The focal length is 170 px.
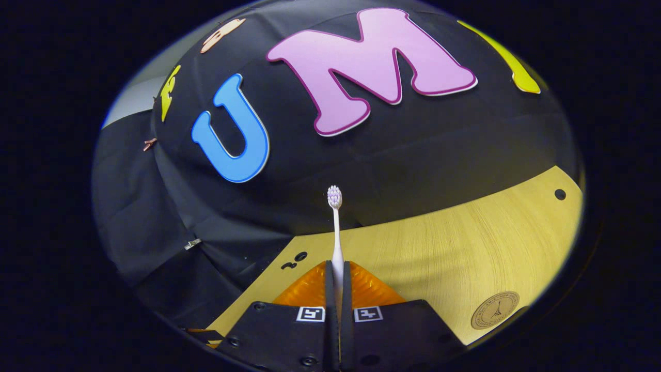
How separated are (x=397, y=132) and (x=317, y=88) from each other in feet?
0.61

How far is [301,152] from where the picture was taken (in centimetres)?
37.0

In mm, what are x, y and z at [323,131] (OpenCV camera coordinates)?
(-16, -138, 322)

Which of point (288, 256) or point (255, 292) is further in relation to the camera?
point (288, 256)

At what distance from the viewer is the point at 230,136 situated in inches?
14.67

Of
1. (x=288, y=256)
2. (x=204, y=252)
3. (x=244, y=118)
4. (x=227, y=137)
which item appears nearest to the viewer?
(x=244, y=118)

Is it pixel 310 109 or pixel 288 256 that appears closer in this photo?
pixel 310 109

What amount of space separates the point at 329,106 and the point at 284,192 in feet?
0.99

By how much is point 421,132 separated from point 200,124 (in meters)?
0.61

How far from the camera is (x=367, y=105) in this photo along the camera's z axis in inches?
10.55

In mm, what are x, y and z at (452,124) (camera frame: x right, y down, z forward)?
(241, -150, 239)

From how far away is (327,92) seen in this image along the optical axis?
0.873ft

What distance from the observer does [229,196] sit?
0.54 meters

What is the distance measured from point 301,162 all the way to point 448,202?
40.2 cm

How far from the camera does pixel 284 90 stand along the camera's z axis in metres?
0.28

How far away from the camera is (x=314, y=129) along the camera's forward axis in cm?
32.6

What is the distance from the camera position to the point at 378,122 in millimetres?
287

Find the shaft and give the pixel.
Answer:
(336, 243)
